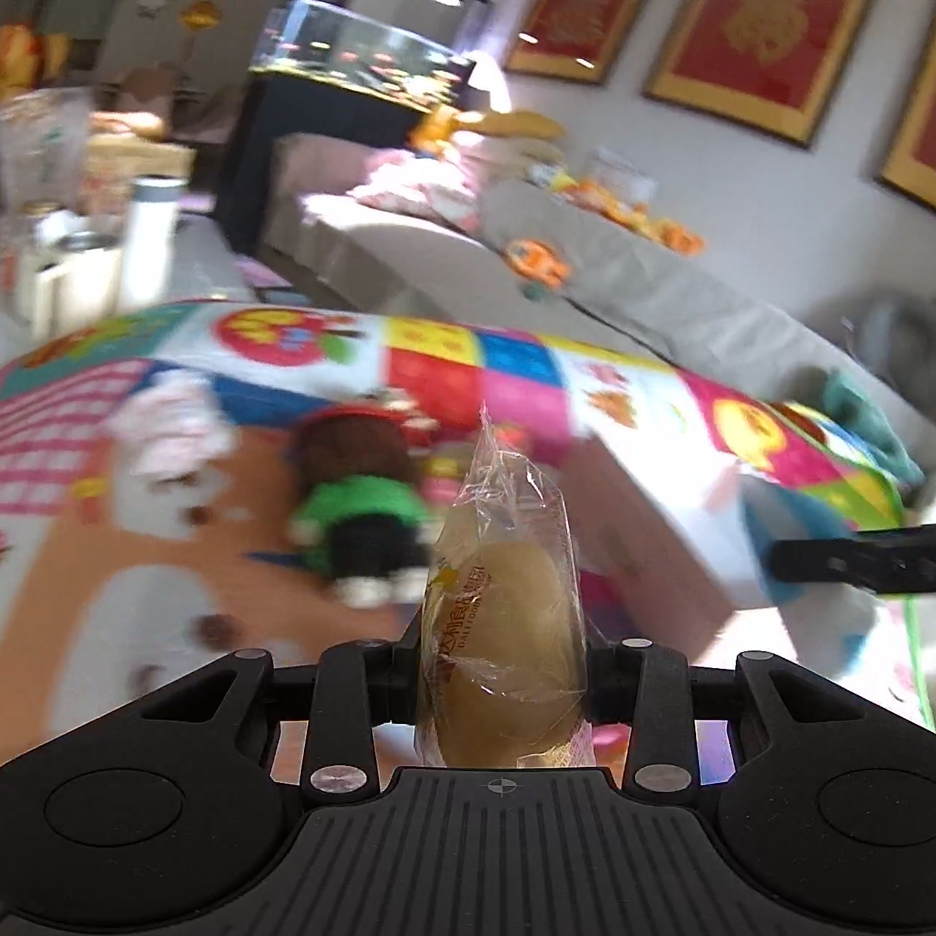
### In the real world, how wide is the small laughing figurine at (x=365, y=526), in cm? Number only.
7

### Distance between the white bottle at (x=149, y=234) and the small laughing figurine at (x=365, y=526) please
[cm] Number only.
52

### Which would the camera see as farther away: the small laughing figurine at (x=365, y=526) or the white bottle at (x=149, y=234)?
white bottle

